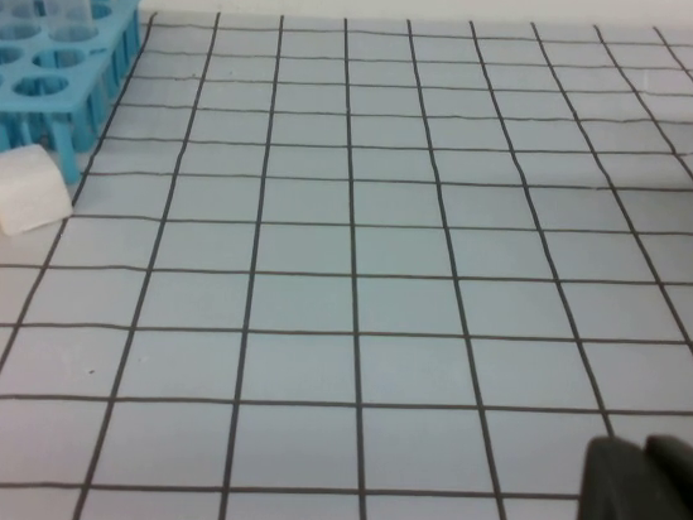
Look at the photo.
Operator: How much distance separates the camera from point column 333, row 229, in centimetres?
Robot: approximately 37.2 cm
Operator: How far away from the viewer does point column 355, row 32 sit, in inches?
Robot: approximately 21.7 in
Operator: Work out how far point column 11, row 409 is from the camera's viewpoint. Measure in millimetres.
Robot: approximately 273 mm
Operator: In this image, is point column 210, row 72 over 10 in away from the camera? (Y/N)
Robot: Y
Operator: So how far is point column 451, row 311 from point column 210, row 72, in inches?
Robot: approximately 9.9 in
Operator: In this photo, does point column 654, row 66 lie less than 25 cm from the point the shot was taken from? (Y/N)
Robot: N
